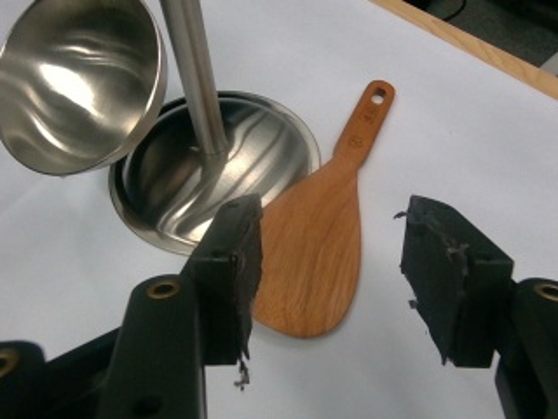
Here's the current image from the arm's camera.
The range from the camera to the wooden rice paddle located at 316,240 is 23.4 centimetres.
In the real scene, pixel 115,68 and the wooden rice paddle located at 316,240 are separated by 14.8 centimetres, point to point.
The scene depth at pixel 98,299 is 22.3 centimetres.
As the crow flies, pixel 246,74 to pixel 551,163 is 25.4 centimetres.
Pixel 246,74 lies at roughly 33.0 centimetres from the camera.
Relative to the camera, pixel 164,32 sits at a depth of 36.2 centimetres.
For pixel 190,138 versus pixel 115,68, closer to the camera is pixel 115,68.
The camera sees pixel 551,163 at a depth of 27.5 centimetres.
